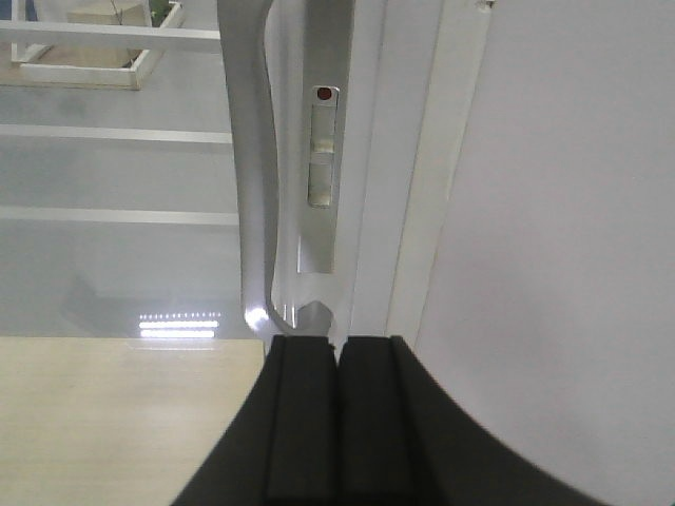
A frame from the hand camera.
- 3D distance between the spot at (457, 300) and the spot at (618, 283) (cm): 15.5
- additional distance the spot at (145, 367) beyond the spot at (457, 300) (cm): 57.0
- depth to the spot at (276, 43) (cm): 30.7
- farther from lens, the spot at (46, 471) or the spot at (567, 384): spot at (46, 471)
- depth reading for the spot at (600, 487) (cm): 68.4
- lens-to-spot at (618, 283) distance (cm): 47.9
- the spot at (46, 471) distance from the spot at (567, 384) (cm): 103.0
